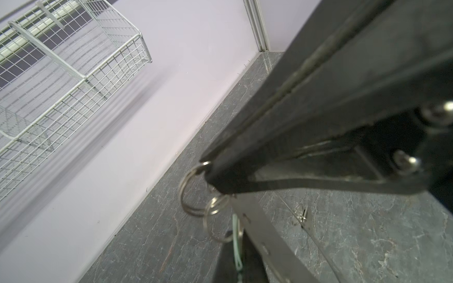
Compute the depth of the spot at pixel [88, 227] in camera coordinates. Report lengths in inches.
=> The spot at pixel [88, 227] sits about 19.0 in away.
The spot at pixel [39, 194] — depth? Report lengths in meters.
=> The depth is 0.407 m.
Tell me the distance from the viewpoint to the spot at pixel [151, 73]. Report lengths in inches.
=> Roughly 19.3 in.
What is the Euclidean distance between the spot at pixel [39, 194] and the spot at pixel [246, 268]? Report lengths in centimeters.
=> Estimated: 54.5 cm.
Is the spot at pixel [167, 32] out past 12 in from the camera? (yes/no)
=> Yes.
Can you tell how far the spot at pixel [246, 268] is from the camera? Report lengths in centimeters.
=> Depth: 6.8 cm.
